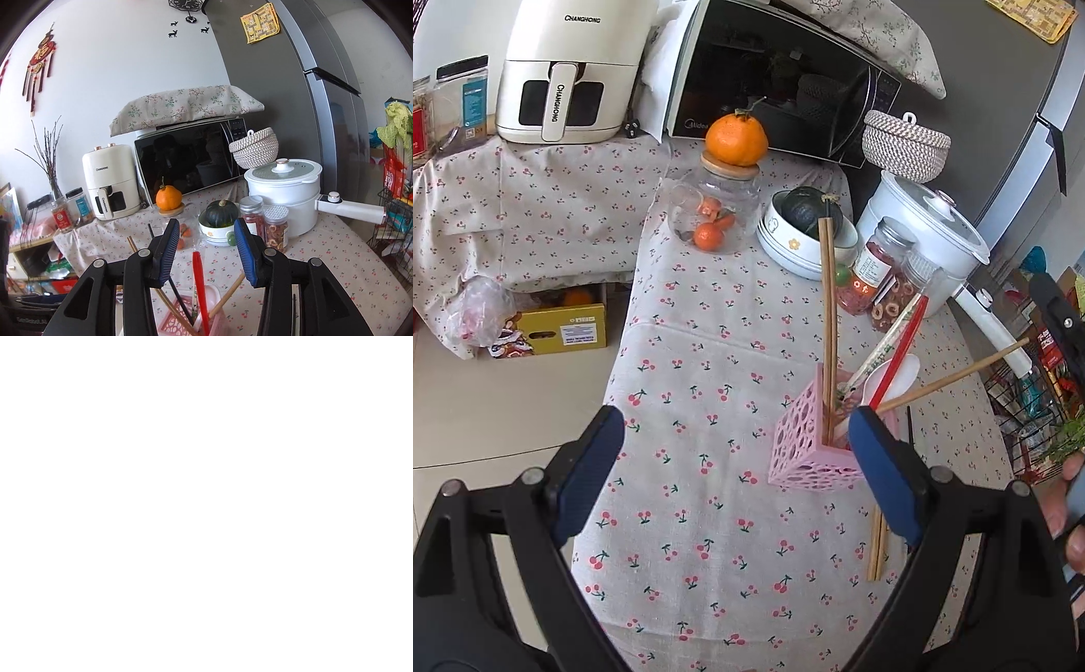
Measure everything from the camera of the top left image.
(1) how far is it the point at x=210, y=125 to the point at x=285, y=246
(Unit: cm) Answer in a sentence.
Solution: The point at x=285, y=246 lies at a distance from the point at x=210, y=125 of about 48.1 centimetres.
(2) how far is it the point at x=113, y=248 to the long red plastic utensil at pixel x=200, y=287
(Unit: cm) Answer in a sentence.
Solution: The long red plastic utensil at pixel x=200, y=287 lies at a distance from the point at x=113, y=248 of about 54.1 centimetres.
(3) how far is it the point at x=106, y=231 to the point at x=188, y=216
(Unit: cm) Answer in a sentence.
Solution: The point at x=188, y=216 lies at a distance from the point at x=106, y=231 of about 36.4 centimetres.
(4) how far is it the point at x=274, y=60 to the point at x=285, y=189
(Unit: cm) Answer in a sentence.
Solution: The point at x=285, y=189 lies at a distance from the point at x=274, y=60 of about 59.6 centimetres.
(5) Along the viewing direction, how far away is the long red plastic utensil at pixel x=200, y=287? (Unit: cm) Answer in a sentence.
Solution: The distance between the lens and the long red plastic utensil at pixel x=200, y=287 is 16.7 centimetres.
(6) Guess how far the point at x=106, y=231 is from the lens. (Unit: cm) Answer in a sentence.
Solution: In camera coordinates, the point at x=106, y=231 has a depth of 52.5 centimetres.
